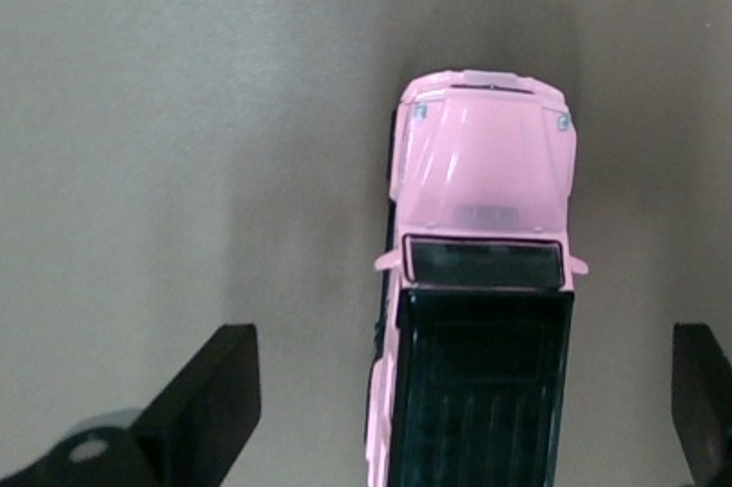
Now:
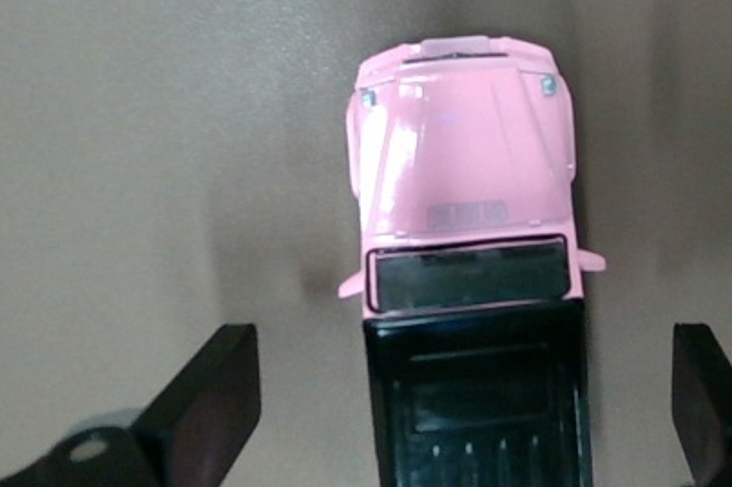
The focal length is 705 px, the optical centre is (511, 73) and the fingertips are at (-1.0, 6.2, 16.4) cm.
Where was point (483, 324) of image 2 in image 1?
[495, 302]
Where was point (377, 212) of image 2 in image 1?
[415, 204]
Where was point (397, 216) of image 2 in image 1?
[431, 209]
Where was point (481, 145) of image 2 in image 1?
[505, 162]
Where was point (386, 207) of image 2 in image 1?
[423, 201]
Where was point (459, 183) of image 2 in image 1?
[483, 190]
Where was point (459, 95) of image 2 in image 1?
[494, 120]
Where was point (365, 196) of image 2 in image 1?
[406, 189]
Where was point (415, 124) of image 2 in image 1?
[456, 138]
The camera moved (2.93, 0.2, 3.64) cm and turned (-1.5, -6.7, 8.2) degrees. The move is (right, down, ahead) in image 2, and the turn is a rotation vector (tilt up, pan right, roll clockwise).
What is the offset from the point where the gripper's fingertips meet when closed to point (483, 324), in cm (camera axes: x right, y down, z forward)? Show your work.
Same point in image 1: (495, 302)
Lens distortion: small
Without the rotation = (495, 302) rotated by (1.5, 6.7, -8.2) degrees = (609, 277)
Disparity in x = 609 - 483 = 126 px
Pixels from centre = 609 - 511 = 98 px
Depth = (focal length * move right - pixels from centre * move ahead) / disparity = (705 * 2.93 - 98 * 3.64) / 126 = (2065.65 - 356.72) / 126 = 1708.93 / 126 = 13.6 cm
Right of the camera = (x - centre x) * depth / focal length = (483 - 511) * 13.6 / 705 = -0.5 cm
Down from the camera = (y - centre y) * depth / focal length = (324 - 73) * 13.6 / 705 = 4.8 cm
Offset = (right, down, depth) - fingertips = (-0.5, 4.8, 13.6) - (-1.0, 6.2, 16.4) = (0.5, -1.4, -2.8) cm
Would closing now pinch that exact spot? maybe
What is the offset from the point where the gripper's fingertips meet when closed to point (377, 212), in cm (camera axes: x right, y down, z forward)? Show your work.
Same point in image 1: (415, 204)
Lens distortion: small
Without the rotation = (415, 204) rotated by (1.5, 6.7, -8.2) degrees = (516, 190)
Disparity in x = 516 - 377 = 139 px
Pixels from centre = 516 - 511 = 5 px
Depth = (focal length * move right - pixels from centre * move ahead) / disparity = (705 * 2.93 - 5 * 3.64) / 139 = (2065.65 - 18.2) / 139 = 2047.45 / 139 = 14.7 cm
Right of the camera = (x - centre x) * depth / focal length = (377 - 511) * 14.7 / 705 = -2.8 cm
Down from the camera = (y - centre y) * depth / focal length = (212 - 73) * 14.7 / 705 = 2.9 cm
Offset = (right, down, depth) - fingertips = (-2.8, 2.9, 14.7) - (-1.0, 6.2, 16.4) = (-1.8, -3.3, -1.7) cm
Would closing now pinch that exact spot? no
